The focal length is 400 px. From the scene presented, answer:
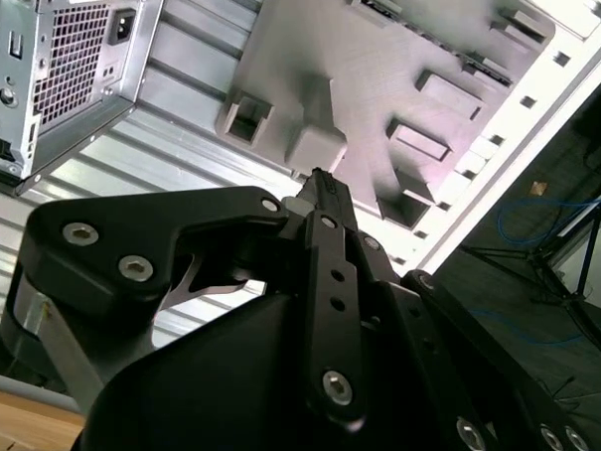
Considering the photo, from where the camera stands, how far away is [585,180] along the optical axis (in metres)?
1.25

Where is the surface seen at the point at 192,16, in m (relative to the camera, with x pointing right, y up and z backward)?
(-0.088, 0.170, -0.314)

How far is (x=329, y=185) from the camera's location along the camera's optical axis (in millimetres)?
160

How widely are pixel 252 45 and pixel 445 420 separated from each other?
1.039 feet

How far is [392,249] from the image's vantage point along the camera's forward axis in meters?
0.43

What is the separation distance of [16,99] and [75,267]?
16.5 centimetres

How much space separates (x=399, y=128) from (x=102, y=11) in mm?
240

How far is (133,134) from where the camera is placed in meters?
0.37

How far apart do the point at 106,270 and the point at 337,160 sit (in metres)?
0.17

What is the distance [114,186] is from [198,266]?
0.34 meters

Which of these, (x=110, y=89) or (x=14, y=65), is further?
(x=110, y=89)

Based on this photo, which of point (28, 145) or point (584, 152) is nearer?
point (28, 145)

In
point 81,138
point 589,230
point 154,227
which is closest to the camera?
point 154,227

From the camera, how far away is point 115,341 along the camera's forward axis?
0.241 ft

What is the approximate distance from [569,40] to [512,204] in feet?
3.65

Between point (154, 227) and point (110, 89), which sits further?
point (110, 89)

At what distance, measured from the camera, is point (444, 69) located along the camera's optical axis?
324 mm

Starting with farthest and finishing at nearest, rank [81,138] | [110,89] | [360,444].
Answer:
[110,89]
[81,138]
[360,444]

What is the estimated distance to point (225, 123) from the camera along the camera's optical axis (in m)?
0.32

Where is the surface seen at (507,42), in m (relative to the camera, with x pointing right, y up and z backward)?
(0.165, 0.147, -0.312)

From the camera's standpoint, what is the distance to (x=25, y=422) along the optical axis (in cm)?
83.4

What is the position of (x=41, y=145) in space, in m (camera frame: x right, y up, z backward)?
(-0.158, 0.049, -0.235)

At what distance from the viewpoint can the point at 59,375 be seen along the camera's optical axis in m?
0.08
